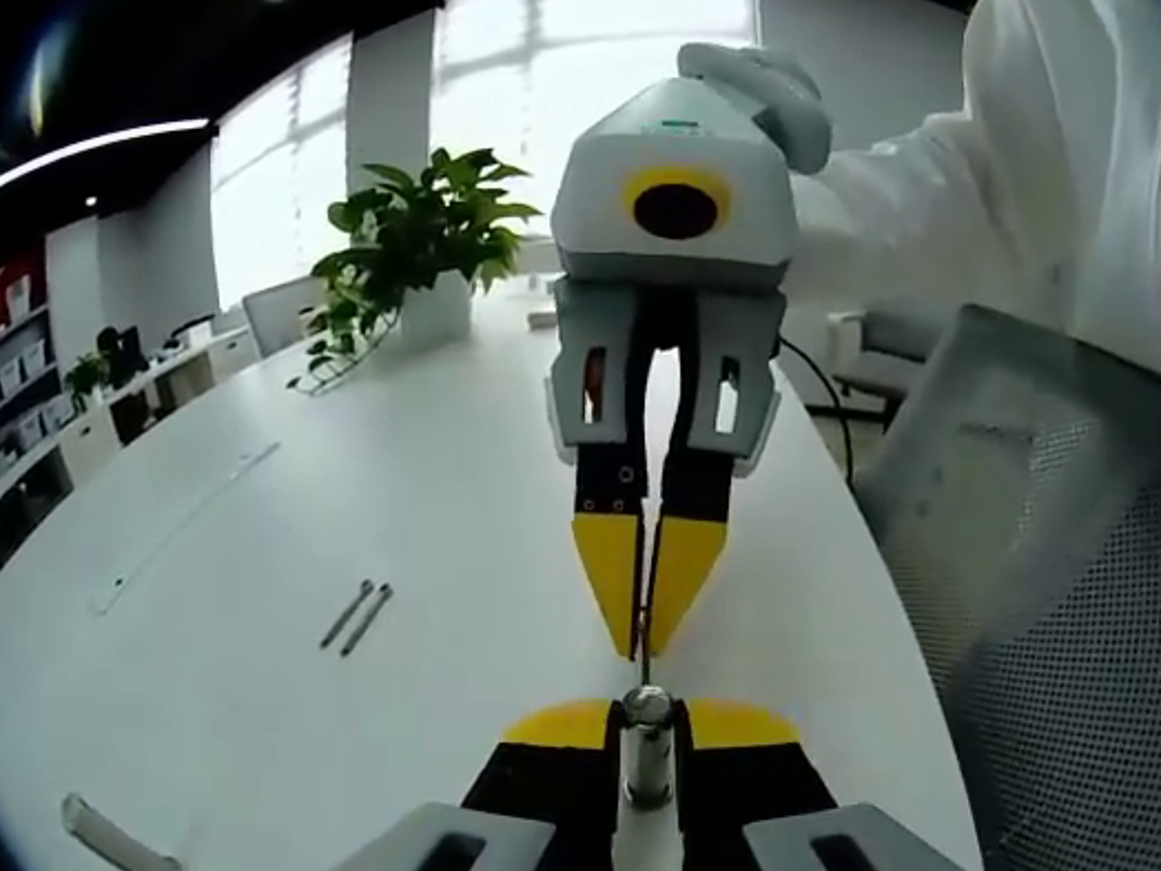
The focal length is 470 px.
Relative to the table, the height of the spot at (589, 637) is zero centimetres.
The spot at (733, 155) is nineteen centimetres above the table.
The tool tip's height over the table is six centimetres.
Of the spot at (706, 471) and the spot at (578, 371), the spot at (706, 471) is lower.
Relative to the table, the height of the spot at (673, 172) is nineteen centimetres.
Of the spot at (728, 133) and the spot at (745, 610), the spot at (728, 133) is higher.
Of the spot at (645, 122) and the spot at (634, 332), the spot at (645, 122) is higher.
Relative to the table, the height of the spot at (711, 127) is twenty centimetres.
